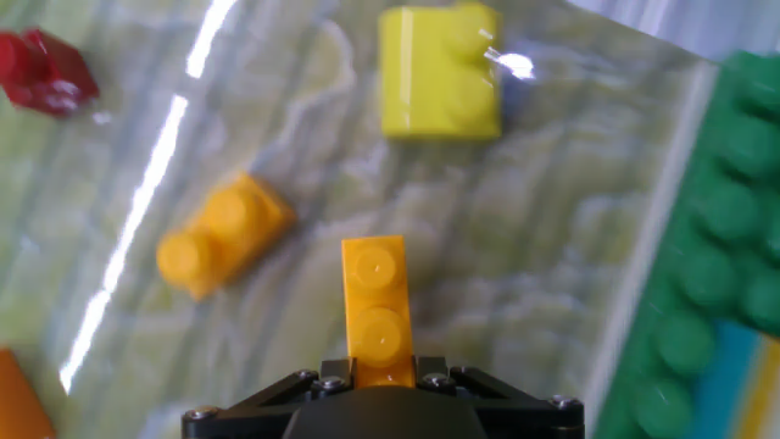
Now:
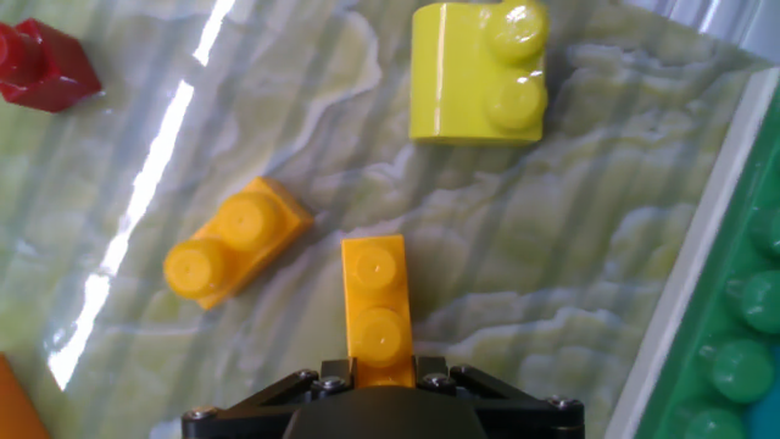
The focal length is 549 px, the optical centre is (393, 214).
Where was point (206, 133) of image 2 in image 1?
[196, 135]
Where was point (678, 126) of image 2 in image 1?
[628, 120]
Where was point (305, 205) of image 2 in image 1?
[288, 199]
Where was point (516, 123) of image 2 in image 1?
[473, 119]
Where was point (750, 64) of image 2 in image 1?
[692, 62]
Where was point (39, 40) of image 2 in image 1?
[43, 50]
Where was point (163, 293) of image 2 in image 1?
[158, 285]
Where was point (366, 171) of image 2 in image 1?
[344, 166]
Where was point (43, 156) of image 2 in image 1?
[45, 159]
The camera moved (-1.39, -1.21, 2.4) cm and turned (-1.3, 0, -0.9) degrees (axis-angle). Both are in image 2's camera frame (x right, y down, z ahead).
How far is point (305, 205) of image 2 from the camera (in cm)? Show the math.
In image 1: (288, 199)
Lens distortion: small
With the camera's turn undone = (288, 199) rotated by (1.3, 0, 0.9) degrees = (288, 185)
Shift in y = 185 - 205 = -20 px
Pixels from centre = 185 - 214 = -29 px
Depth = (focal length * move down - pixels from centre * move ahead) / shift = (549 * (-1.21) - (-29) * 2.4) / (-20) = (-664.29 - (-69.6)) / (-20) = -594.69 / (-20) = 29.7 cm
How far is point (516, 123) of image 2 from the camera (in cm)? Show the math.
In image 1: (473, 119)
Lens distortion: small
With the camera's turn undone = (473, 119) rotated by (1.3, 0, 0.9) degrees = (475, 107)
Shift in x = 475 - 516 = -41 px
Pixels from centre = 475 - 393 = 82 px
Depth = (focal length * move right - pixels from centre * move ahead) / shift = (549 * (-1.39) - 82 * 2.4) / (-41) = (-763.11 - 196.8) / (-41) = -959.91 / (-41) = 23.4 cm
